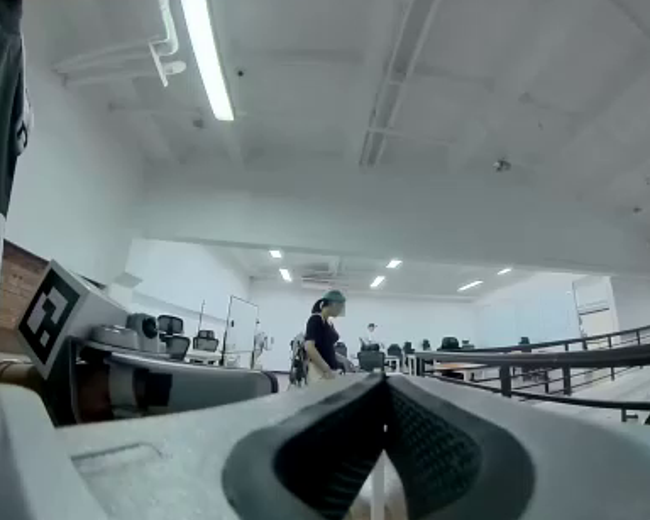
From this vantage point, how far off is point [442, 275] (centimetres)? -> 576.5 cm
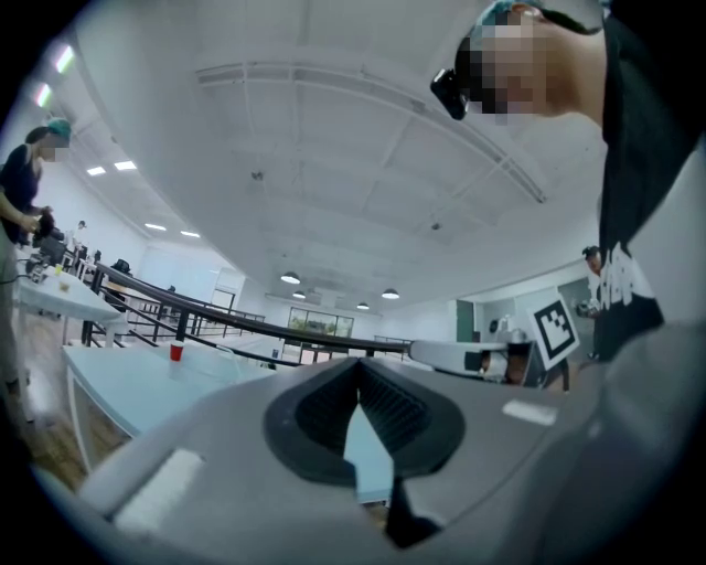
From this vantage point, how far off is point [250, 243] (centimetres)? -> 464.5 cm
